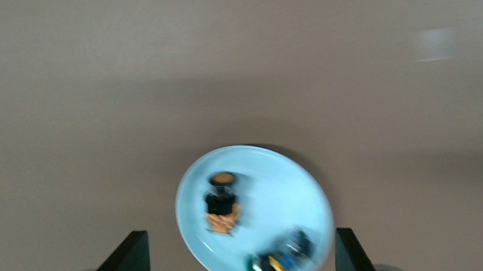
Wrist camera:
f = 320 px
Operator: Distance between end-effector fingertips and the light blue plate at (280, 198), in m? Reply in plain English.
Robot: 0.210 m, roughly.
